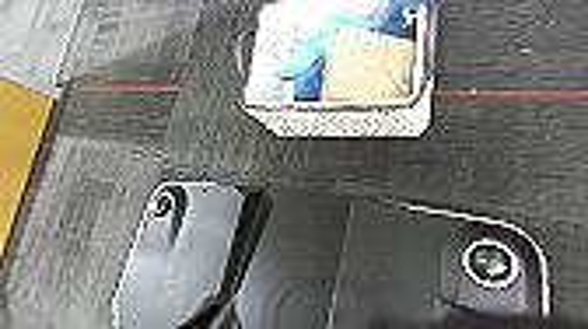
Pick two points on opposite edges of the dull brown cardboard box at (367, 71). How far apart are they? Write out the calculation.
Physical size ≈ 12.8 cm
Opposite edges: (367, 33), (367, 99)
Size in pixels = 99 − 33 = 66 px
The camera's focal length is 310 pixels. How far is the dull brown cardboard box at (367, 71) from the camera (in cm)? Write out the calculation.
Depth = focal length × physical size / size in pixels = 310 × 12.8 / 66 = 60.1 cm
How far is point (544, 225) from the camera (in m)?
0.554
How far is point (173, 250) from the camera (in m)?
0.556
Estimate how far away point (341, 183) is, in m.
0.739
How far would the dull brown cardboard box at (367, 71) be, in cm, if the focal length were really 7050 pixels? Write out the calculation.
Depth = focal length × physical size / size in pixels = 7050 × 12.8 / 66 = 1367.3 cm
